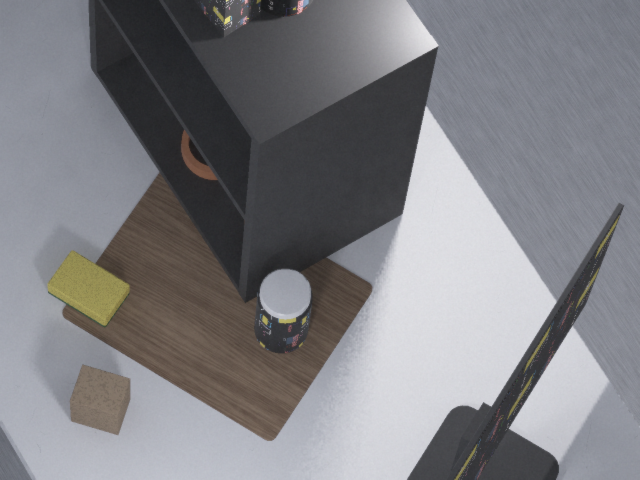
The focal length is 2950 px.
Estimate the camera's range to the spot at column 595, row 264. 3.70 m
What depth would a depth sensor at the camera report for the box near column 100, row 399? 3.89 m
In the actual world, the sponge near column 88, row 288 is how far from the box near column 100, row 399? 0.19 m
